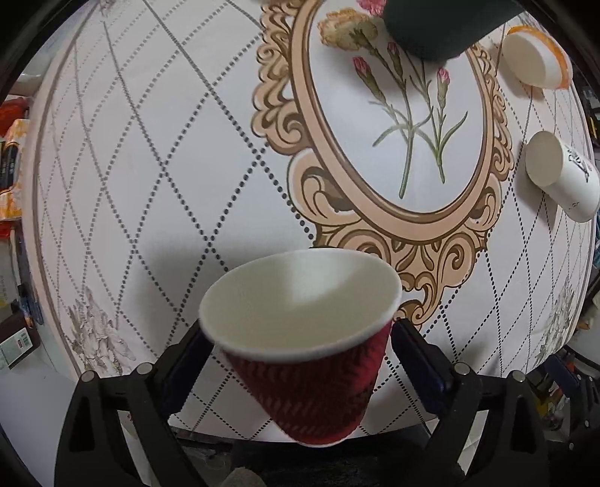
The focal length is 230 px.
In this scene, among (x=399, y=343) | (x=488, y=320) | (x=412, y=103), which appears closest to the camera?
(x=399, y=343)

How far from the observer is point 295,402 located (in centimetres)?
7.4

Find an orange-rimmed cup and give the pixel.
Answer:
[536, 56]

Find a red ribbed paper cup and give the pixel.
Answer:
(315,378)

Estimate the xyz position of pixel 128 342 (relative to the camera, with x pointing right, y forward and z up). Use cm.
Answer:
(-16.9, 16.4, -8.6)

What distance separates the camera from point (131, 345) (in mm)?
165

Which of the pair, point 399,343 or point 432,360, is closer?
point 432,360

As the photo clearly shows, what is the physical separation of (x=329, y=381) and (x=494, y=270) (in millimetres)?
179

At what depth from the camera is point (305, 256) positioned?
0.139 m

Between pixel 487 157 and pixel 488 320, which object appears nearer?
pixel 487 157

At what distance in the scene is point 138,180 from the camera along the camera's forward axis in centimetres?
13.2

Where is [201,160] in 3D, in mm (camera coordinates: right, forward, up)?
(-65, 131, 61)

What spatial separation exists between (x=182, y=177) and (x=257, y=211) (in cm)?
5.8

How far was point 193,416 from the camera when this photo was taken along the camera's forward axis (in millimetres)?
184

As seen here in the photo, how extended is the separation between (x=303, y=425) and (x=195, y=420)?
0.184 m

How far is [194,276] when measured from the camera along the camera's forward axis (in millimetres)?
148

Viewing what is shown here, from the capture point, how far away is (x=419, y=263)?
14.5 cm

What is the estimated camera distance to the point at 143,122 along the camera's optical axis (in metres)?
0.122

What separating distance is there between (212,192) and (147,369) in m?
0.109
